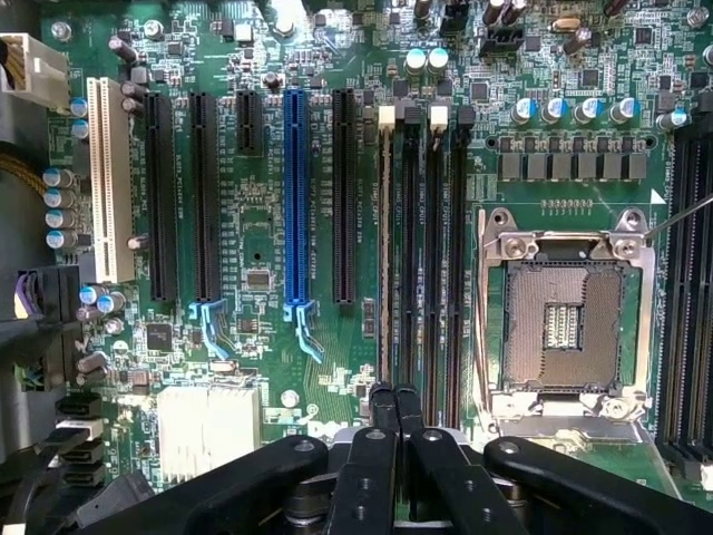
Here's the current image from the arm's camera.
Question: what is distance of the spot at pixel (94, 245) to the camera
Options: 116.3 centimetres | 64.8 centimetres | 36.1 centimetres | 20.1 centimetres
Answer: 20.1 centimetres

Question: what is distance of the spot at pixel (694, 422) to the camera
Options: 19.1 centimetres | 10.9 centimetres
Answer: 19.1 centimetres

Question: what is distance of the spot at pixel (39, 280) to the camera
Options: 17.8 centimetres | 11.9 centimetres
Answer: 17.8 centimetres

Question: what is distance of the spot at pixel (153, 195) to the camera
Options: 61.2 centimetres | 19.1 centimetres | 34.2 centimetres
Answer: 19.1 centimetres

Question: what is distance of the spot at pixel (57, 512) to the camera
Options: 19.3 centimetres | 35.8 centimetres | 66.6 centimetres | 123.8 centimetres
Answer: 19.3 centimetres

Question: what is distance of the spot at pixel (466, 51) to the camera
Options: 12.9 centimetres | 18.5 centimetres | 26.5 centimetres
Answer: 18.5 centimetres

